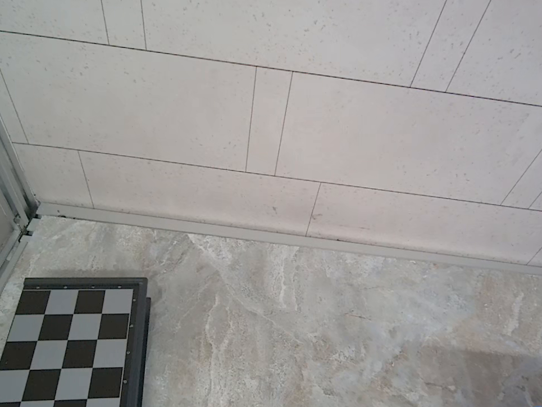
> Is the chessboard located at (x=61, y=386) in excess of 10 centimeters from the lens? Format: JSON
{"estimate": true}
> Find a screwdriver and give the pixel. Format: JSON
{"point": null}
